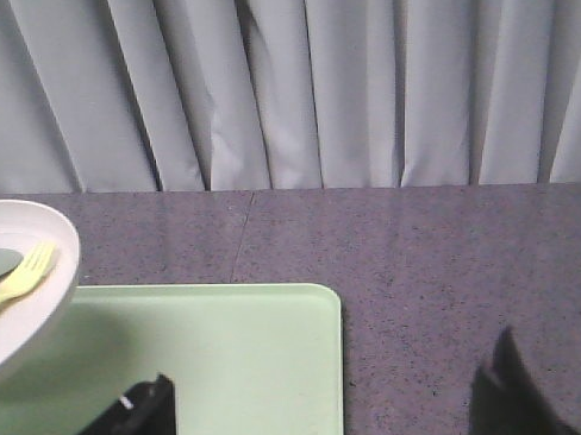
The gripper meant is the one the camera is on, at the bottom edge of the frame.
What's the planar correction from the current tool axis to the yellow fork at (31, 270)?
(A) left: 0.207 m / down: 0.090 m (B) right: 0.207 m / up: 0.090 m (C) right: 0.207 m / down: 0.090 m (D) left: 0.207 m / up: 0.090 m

(A) left: 0.207 m / down: 0.090 m

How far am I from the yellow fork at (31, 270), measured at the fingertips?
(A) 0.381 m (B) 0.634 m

(A) 0.381 m

